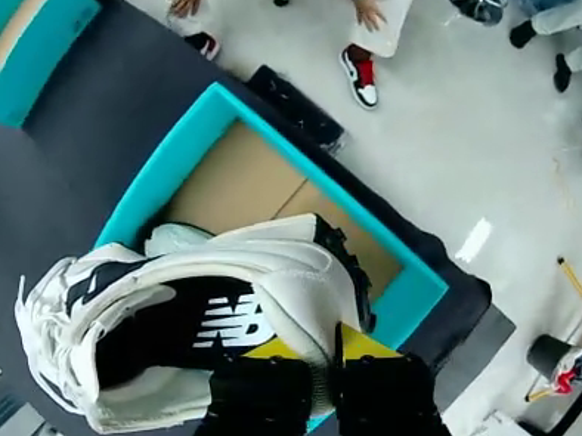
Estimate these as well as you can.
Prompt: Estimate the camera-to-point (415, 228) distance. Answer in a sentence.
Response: Point (415, 228) is at a depth of 1.6 feet.

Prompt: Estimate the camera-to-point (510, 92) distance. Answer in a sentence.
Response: Point (510, 92) is at a depth of 4.0 feet.

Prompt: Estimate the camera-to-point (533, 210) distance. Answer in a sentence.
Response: Point (533, 210) is at a depth of 4.1 feet.

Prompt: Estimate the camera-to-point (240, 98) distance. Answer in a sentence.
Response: Point (240, 98) is at a depth of 1.5 feet.

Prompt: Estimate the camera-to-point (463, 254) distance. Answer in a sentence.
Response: Point (463, 254) is at a depth of 4.2 feet.

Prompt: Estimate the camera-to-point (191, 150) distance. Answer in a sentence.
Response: Point (191, 150) is at a depth of 1.3 feet.

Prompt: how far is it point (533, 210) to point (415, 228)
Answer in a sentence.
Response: Going straight from point (533, 210) to point (415, 228) covers 4.3 feet.

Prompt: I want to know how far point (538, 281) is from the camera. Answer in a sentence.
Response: Relative to the camera, point (538, 281) sits at a depth of 4.2 feet.

